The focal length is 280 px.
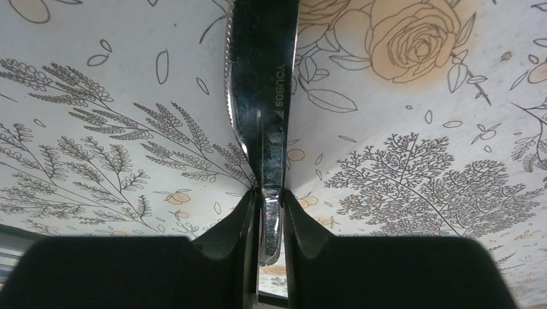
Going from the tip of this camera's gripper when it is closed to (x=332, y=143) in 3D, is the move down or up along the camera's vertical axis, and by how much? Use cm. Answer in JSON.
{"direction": "up", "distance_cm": 2.5}

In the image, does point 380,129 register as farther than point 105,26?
Yes

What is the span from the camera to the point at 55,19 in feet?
0.25

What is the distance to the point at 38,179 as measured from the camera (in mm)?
133

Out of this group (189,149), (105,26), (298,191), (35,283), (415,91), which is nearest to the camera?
(35,283)

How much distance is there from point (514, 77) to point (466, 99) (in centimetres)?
1.5

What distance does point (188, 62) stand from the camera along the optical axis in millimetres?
87

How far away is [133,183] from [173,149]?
0.120 ft

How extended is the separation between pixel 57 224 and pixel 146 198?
0.07 m

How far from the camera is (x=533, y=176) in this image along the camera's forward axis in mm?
142

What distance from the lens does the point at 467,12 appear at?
0.251 feet

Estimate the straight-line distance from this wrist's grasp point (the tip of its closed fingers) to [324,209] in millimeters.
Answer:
36

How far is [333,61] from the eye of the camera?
3.44 inches

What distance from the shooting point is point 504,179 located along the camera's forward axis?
0.470ft

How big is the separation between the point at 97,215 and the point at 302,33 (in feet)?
0.51

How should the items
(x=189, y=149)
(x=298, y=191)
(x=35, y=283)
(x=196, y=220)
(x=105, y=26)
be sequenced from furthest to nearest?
(x=196, y=220), (x=298, y=191), (x=189, y=149), (x=105, y=26), (x=35, y=283)

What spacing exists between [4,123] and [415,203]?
197 mm

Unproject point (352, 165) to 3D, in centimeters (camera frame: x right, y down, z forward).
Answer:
(3.6, 0.4, 13.0)

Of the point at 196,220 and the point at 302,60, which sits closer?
the point at 302,60

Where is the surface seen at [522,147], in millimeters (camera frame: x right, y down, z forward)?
(111, -5, 123)

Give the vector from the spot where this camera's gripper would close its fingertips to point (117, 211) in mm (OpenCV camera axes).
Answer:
(-89, 12, 10)

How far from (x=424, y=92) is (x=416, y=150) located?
0.03 meters

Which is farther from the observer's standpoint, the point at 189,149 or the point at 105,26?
the point at 189,149

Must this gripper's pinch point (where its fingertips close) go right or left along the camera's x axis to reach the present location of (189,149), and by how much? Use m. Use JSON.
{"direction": "left", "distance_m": 0.034}

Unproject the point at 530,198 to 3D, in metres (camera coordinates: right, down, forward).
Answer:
(0.148, 0.024, 0.159)

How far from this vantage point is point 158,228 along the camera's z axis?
7.02 inches

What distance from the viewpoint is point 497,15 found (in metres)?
0.08
